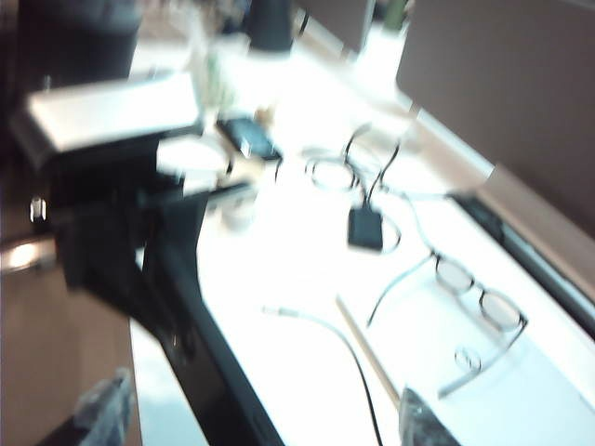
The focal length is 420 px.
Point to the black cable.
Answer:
(368, 395)

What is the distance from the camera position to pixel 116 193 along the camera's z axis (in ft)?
0.75

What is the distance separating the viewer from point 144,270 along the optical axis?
0.733 ft

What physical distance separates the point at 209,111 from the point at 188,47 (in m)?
0.39

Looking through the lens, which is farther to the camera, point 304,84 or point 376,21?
point 376,21

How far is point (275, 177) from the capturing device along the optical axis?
76.7 cm

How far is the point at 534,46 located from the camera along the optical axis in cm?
70.7

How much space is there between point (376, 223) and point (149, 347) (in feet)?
1.23

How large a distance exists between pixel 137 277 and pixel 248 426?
9.6 cm

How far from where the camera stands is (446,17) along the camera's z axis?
878mm

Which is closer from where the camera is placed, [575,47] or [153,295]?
[153,295]

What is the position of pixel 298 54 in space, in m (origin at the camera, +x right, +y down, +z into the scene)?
(-0.012, -0.507, 1.285)

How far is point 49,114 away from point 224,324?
392mm

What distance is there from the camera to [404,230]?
0.70 meters

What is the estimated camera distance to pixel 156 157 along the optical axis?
0.797 ft

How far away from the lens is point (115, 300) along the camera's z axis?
0.22m

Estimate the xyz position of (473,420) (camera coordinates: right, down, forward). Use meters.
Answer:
(0.179, 0.209, 0.446)

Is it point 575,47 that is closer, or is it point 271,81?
point 575,47
